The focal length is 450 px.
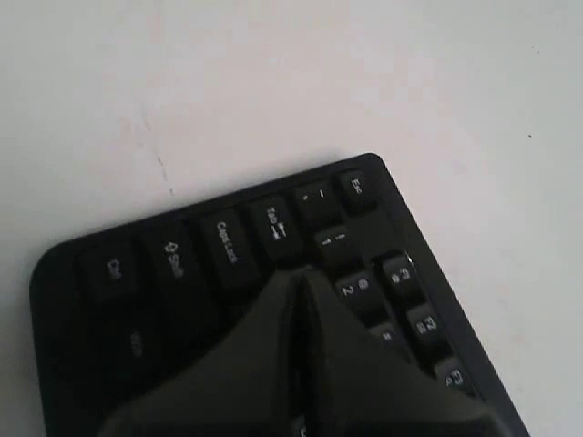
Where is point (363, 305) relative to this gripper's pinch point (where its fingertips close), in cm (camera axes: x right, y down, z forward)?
(2.4, 0.4, 4.0)

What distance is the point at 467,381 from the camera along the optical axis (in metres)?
0.16

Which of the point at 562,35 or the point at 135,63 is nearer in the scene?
the point at 135,63

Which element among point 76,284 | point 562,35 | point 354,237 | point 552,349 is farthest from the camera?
point 562,35

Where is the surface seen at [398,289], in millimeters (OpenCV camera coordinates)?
(40, 33, 165)

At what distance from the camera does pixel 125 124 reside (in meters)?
0.19

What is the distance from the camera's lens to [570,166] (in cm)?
24.7

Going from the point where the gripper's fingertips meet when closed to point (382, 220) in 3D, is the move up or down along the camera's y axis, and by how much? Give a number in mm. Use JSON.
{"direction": "up", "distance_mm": 25}

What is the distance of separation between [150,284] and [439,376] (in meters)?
0.10

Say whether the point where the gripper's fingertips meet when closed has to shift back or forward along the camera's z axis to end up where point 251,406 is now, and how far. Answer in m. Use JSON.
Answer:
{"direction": "back", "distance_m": 0.064}

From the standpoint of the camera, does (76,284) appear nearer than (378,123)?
Yes

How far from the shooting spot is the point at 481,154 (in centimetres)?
23.4

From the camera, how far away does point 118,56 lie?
7.97 inches

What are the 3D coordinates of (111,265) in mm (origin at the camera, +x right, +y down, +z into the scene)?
(-58, 21, 147)

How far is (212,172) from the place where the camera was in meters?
0.19

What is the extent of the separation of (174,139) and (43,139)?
0.163 ft

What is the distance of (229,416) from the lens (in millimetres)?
53

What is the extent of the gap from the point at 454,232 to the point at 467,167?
0.04m

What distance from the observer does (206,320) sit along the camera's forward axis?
0.15 metres

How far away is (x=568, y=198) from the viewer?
9.32 inches

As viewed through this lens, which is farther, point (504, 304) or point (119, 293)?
point (504, 304)

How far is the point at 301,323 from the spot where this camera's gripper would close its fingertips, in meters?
0.02

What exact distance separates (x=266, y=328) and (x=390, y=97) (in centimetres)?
17.8

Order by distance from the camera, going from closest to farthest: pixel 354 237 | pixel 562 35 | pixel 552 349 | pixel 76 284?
pixel 76 284 → pixel 354 237 → pixel 552 349 → pixel 562 35

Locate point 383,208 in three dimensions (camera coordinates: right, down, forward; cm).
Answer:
(3.8, 0.4, 18.1)

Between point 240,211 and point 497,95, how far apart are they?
17.4 cm

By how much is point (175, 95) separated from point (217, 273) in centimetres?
9.1
